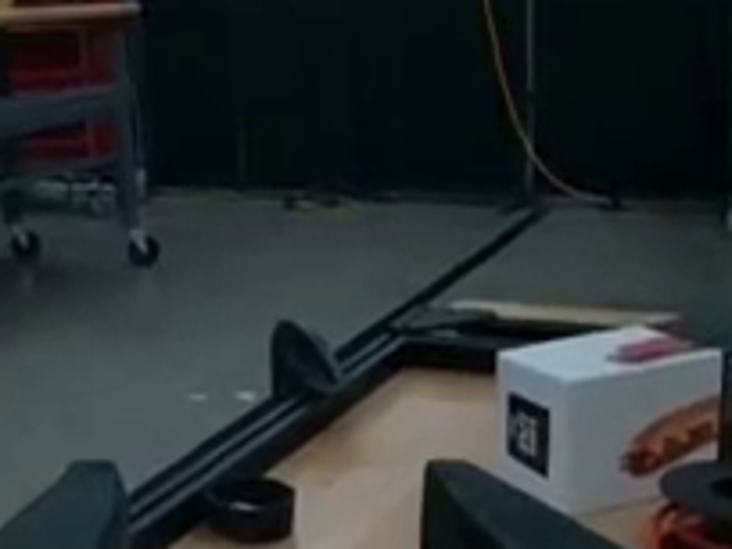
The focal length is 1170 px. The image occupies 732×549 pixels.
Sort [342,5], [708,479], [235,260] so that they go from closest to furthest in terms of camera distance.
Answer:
[708,479] < [235,260] < [342,5]

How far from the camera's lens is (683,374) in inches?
23.47

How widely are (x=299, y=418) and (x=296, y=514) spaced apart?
0.108 meters

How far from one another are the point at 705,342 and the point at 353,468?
0.636ft

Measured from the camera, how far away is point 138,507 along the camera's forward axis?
568 millimetres

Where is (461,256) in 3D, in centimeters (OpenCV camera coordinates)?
(30.2, -5.8, 398.9)

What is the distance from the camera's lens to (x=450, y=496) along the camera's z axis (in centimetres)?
10.2

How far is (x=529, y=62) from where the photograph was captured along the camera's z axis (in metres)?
4.545

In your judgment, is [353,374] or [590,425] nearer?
[590,425]

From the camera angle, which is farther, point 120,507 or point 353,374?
point 353,374

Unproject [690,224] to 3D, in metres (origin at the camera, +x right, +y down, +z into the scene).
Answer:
(1.069, -0.165, 4.128)

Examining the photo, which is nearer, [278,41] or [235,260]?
[235,260]

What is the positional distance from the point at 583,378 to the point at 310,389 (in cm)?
21.5

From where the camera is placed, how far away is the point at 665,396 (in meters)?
0.593

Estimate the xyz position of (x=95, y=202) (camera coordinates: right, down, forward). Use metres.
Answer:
(-1.217, -0.322, 5.113)

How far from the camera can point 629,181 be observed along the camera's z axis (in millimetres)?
4488

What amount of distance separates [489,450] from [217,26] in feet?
14.535

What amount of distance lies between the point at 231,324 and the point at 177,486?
2820mm

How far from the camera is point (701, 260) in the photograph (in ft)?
11.691

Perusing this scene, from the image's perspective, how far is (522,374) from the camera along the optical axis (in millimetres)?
595

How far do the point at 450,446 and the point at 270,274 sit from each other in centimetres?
326.5

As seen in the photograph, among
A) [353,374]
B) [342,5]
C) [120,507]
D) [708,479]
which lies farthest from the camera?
[342,5]

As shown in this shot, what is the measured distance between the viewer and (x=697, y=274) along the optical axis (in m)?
3.367
